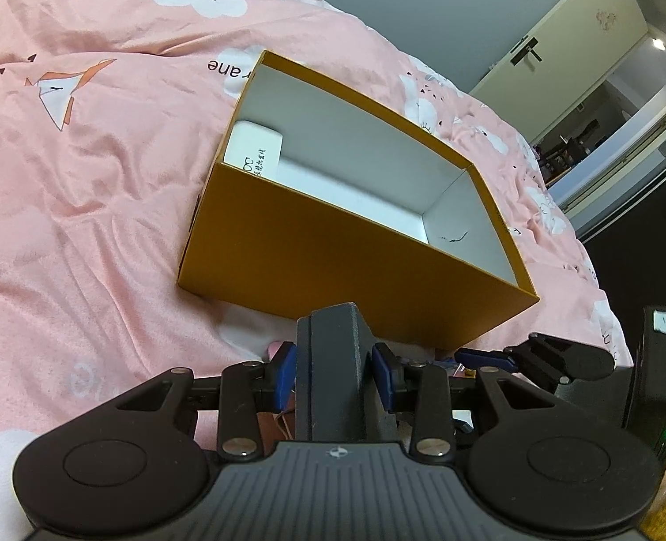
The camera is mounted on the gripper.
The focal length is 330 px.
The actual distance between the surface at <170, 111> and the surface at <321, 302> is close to 24.8 centimetres.
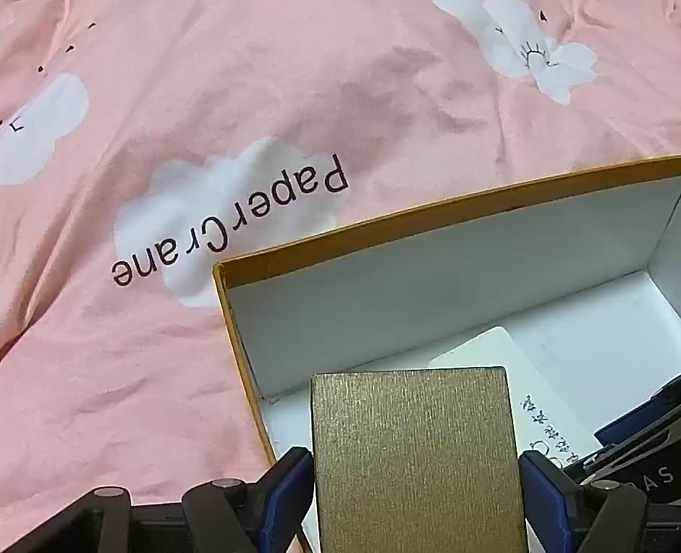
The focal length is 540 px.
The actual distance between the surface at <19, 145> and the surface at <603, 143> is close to 44.2 centimetres.
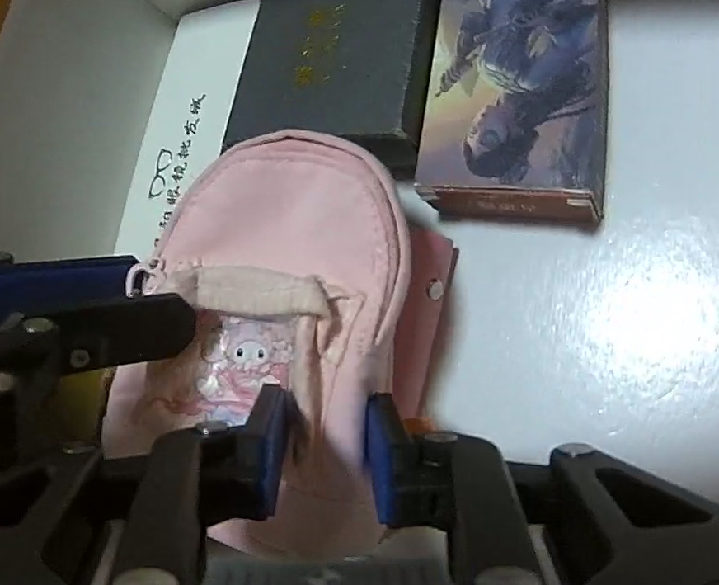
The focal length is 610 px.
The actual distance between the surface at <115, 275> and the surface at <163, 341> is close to 3.4 centimetres.
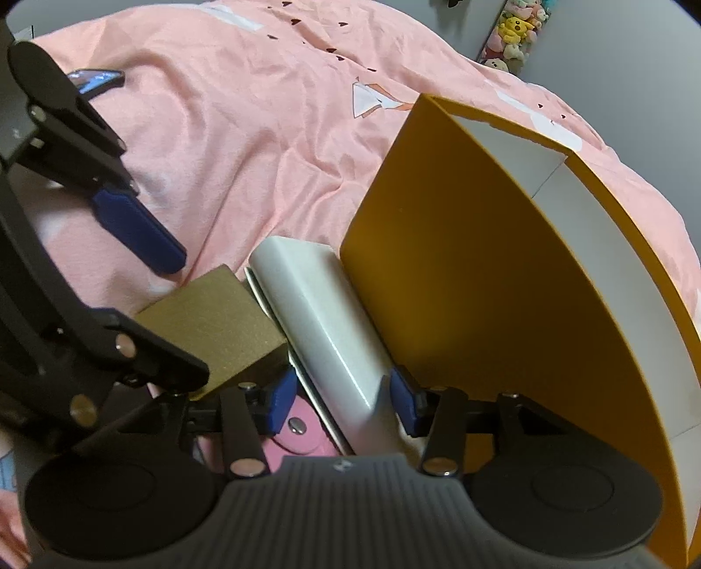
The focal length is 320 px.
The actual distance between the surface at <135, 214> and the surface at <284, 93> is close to 19.6 centimetres.
